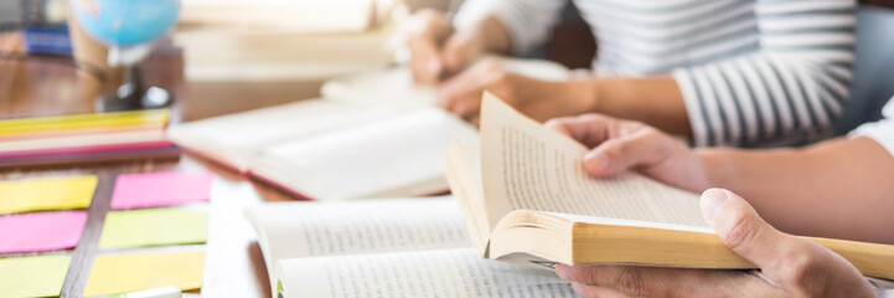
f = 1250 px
Has the pink sticky note at column 160, row 189 got more than 1600 millimeters of space between it and the camera? (yes/no)
no

Report the depth value at the sticky note at column 154, row 227. [mm] Just the number.
888

depth of point column 293, row 242
[mm] Just the number.
836

Which one is more distant from the lens: point column 598, row 253 or point column 201, row 77?
point column 201, row 77

What's the distance to point column 303, row 45 from the camera position, in mm? Just the number.
1326

Any idea how far the sticky note at column 154, row 227 is from the pink sticky note at column 160, row 189, in mm? Just the number.
81

